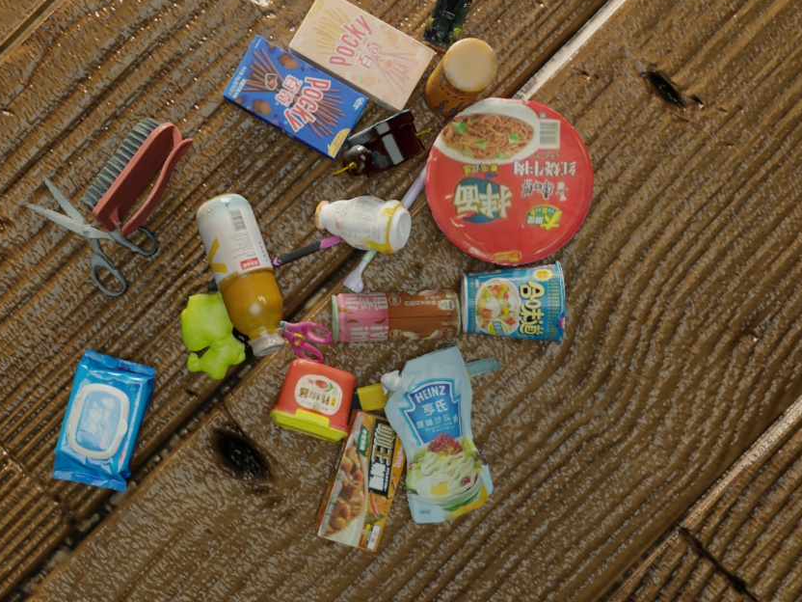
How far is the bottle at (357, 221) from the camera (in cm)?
103.1
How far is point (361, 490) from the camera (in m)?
1.03
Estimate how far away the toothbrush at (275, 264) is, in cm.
106.3
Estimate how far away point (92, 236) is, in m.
1.06
